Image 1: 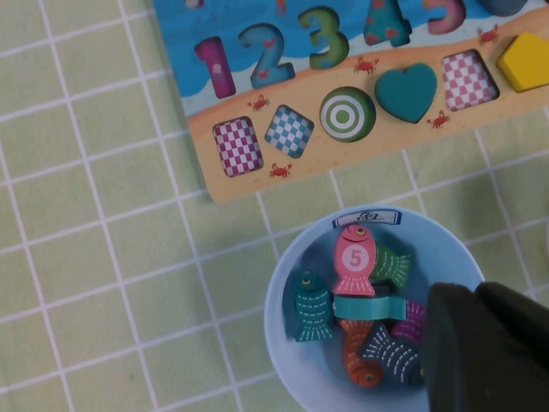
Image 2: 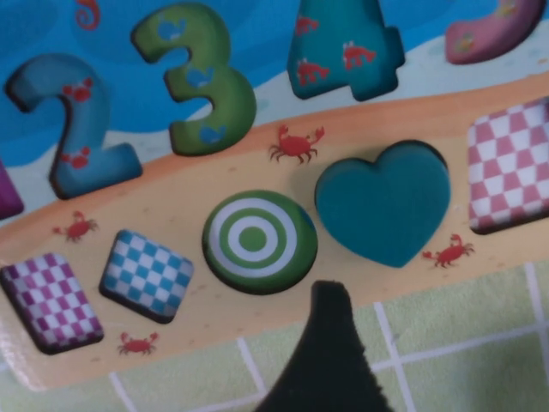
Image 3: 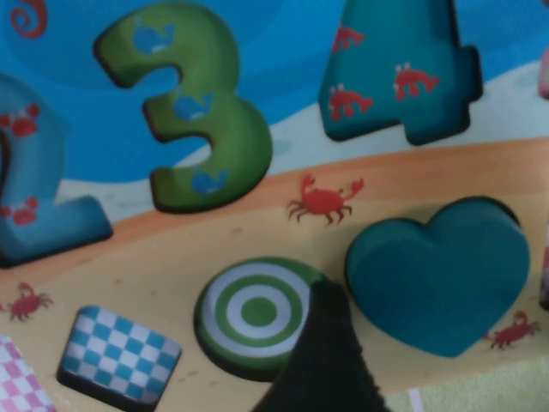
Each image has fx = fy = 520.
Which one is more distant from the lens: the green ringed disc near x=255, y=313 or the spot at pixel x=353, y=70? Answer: the green ringed disc near x=255, y=313
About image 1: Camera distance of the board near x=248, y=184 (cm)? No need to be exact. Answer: roughly 33 centimetres
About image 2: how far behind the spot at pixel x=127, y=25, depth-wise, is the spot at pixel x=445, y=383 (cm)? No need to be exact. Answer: roughly 5 centimetres
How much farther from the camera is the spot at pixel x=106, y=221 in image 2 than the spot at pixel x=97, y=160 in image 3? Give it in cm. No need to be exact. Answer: 6 centimetres
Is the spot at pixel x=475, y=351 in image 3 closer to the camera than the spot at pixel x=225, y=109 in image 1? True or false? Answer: true
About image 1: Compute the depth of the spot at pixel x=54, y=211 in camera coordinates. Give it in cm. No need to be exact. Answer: roughly 33 centimetres
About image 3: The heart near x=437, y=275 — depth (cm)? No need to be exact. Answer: roughly 11 centimetres
